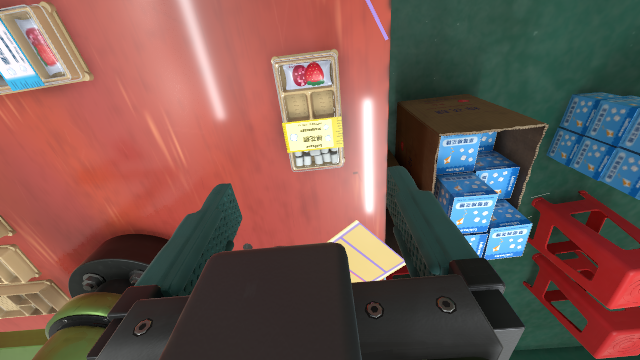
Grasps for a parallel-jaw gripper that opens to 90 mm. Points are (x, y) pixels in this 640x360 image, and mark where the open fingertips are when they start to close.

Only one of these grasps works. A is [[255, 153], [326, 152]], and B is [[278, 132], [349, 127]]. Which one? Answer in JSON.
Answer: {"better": "B", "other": "finger_hits_object"}

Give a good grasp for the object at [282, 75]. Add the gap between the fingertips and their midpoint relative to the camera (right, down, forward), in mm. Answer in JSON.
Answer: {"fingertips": [[273, 120], [350, 111]], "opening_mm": 80, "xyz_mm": [-9, -66, 257]}

